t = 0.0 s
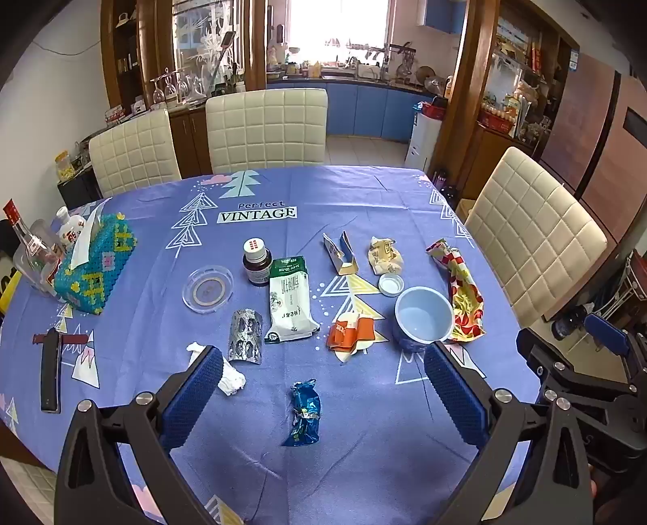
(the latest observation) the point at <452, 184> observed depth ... 174.2 cm
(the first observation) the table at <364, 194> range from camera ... 55.5 cm
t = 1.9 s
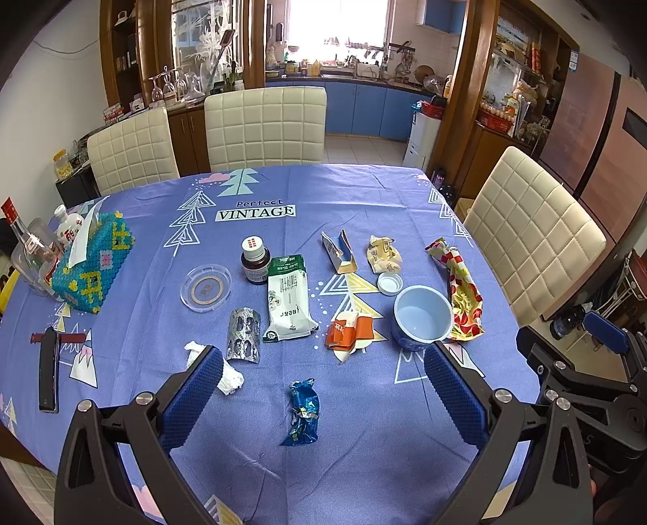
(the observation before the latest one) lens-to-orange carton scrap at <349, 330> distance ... 31.2 cm
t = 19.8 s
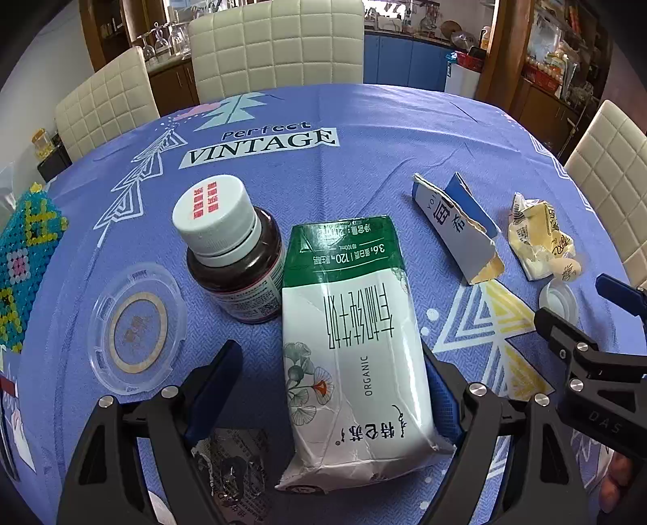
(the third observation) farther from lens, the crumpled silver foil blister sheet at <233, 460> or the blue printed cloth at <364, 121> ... the blue printed cloth
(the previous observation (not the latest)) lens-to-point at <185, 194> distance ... 53.4 cm
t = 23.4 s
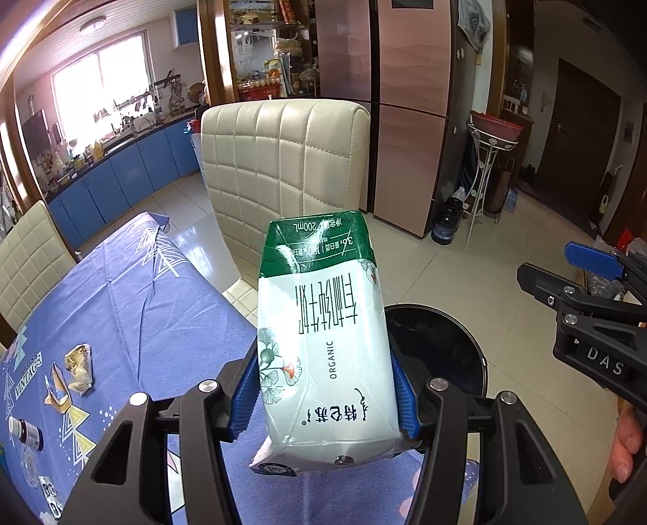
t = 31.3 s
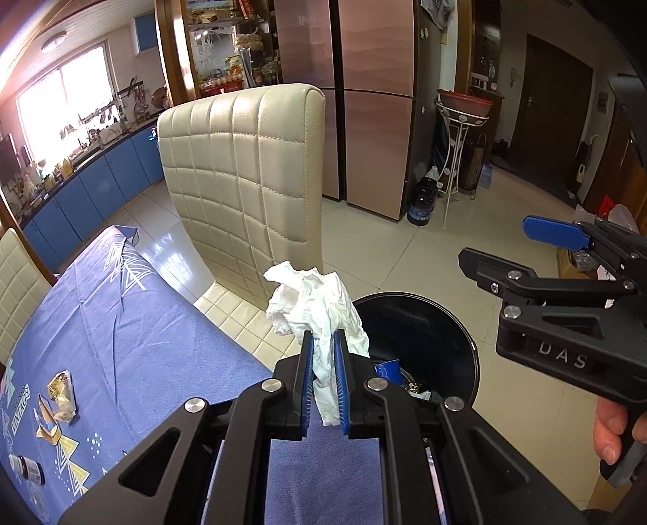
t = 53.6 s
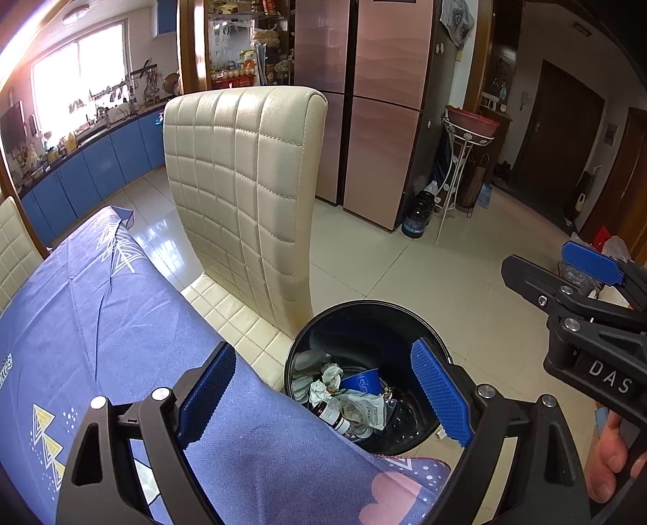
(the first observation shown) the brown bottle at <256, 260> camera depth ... 34.4 cm
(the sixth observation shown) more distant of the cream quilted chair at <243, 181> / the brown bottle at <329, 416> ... the brown bottle
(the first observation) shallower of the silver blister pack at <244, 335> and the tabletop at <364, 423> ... the tabletop
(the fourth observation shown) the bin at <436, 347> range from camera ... 38.1 cm
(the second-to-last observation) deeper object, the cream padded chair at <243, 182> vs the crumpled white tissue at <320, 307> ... the cream padded chair
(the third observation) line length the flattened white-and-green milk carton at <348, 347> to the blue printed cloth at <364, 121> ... 25.4 cm
